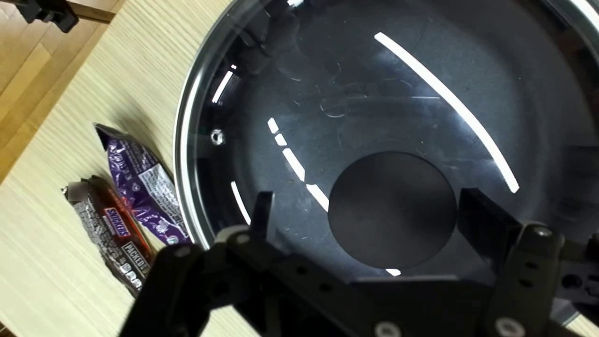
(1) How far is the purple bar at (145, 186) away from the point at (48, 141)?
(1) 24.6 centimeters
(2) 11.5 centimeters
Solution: (2)
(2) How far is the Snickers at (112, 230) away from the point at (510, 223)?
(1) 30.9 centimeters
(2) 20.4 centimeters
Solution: (1)
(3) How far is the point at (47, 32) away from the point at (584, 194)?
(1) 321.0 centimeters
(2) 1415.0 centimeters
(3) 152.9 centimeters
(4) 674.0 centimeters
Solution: (3)
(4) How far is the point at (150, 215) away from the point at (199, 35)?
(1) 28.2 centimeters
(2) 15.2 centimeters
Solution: (2)
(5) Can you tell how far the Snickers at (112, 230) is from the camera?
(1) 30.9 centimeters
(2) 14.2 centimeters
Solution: (1)
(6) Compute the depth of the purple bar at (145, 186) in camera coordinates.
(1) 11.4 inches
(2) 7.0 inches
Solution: (1)
